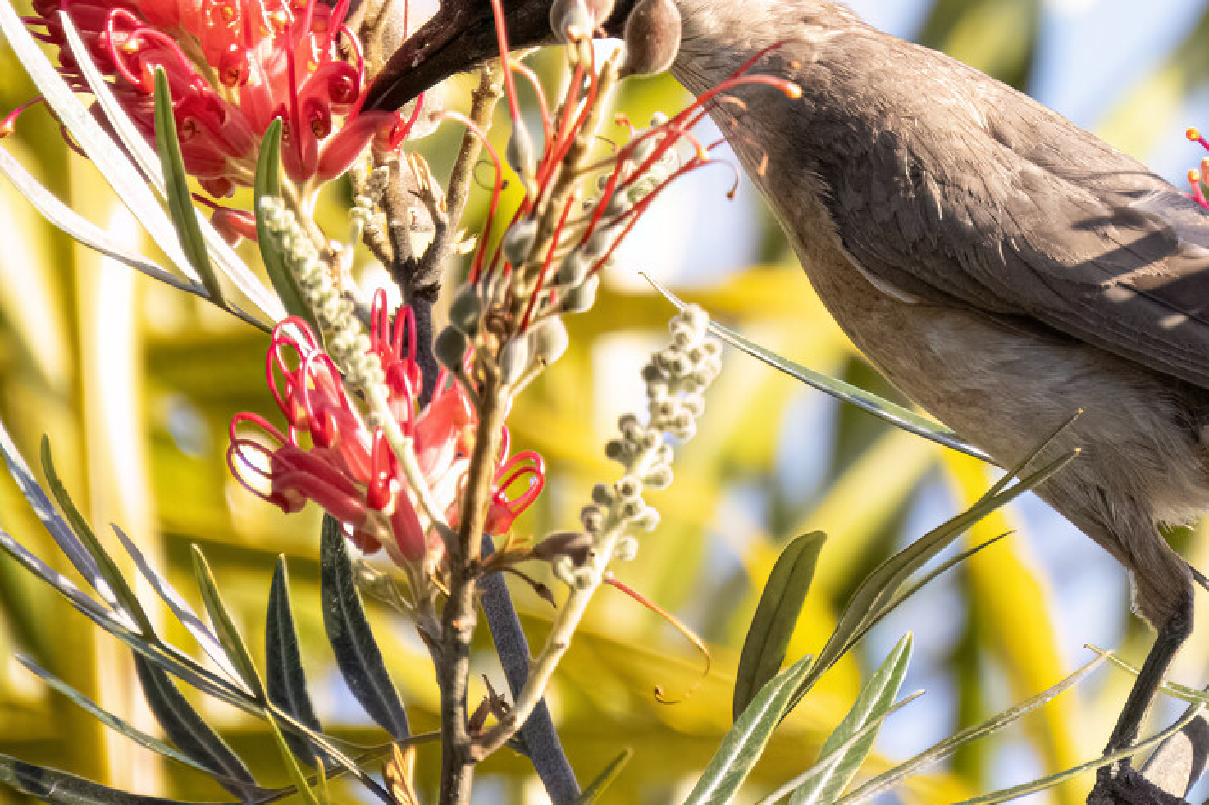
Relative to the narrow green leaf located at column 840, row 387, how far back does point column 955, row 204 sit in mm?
114

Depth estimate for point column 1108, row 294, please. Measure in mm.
540

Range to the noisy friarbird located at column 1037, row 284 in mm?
547

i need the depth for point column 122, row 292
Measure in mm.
675

